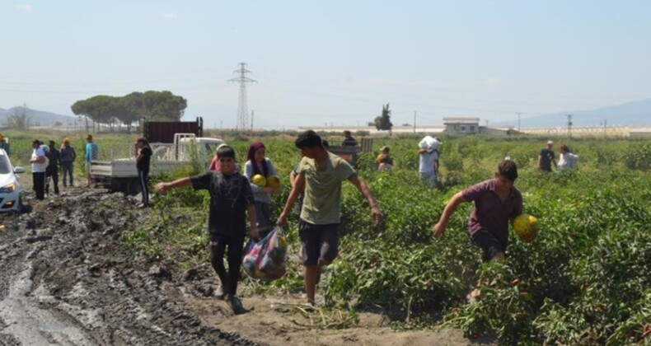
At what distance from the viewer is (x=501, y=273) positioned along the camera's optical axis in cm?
787

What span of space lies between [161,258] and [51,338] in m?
4.41

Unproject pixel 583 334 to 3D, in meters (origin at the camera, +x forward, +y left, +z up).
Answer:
(7.08, -1.92, -1.20)

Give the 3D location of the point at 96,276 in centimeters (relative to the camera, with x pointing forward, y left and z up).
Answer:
(1127, 272, -122)

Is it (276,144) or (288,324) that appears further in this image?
(276,144)

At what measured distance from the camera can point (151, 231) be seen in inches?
593

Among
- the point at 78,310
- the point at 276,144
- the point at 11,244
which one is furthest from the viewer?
the point at 276,144

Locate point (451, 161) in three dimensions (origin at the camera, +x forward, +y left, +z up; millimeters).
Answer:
(37344, -4959, 436)

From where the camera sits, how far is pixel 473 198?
28.0ft

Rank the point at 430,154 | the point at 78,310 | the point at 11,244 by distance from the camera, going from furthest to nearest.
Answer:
the point at 430,154 → the point at 11,244 → the point at 78,310

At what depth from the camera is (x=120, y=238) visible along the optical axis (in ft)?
48.0

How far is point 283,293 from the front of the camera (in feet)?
34.0

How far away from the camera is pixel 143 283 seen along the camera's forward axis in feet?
35.3

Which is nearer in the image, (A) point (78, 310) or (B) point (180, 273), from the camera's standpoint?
(A) point (78, 310)

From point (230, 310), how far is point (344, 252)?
279 cm

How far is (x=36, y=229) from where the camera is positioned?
16.4m

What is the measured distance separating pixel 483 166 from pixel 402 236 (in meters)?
28.9

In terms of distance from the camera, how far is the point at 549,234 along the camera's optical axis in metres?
8.47

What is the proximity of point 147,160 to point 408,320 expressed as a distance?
13.4m

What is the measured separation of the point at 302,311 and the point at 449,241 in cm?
159

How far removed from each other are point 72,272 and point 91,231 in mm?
4644

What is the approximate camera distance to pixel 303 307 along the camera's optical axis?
30.4 feet

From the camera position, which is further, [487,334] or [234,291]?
[234,291]
